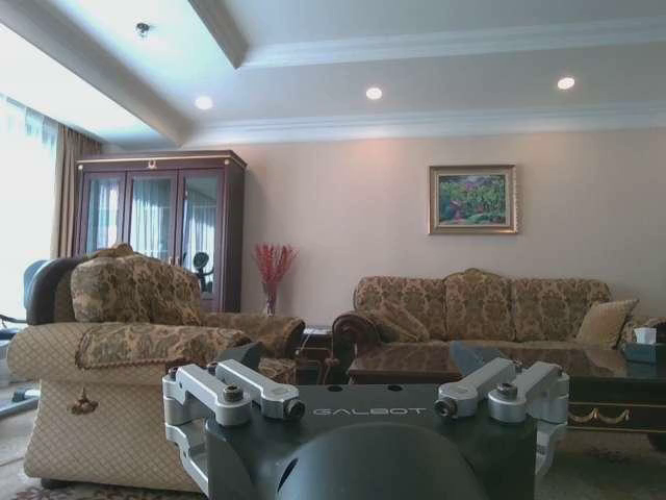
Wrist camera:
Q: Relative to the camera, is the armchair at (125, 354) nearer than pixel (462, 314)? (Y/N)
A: Y
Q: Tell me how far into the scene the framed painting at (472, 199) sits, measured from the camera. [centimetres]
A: 369.6
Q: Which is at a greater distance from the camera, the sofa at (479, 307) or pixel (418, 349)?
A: sofa at (479, 307)
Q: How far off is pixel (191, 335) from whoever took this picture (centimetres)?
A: 147.7
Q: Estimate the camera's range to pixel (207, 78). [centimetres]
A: 325.2
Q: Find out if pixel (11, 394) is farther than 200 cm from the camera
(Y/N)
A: Y
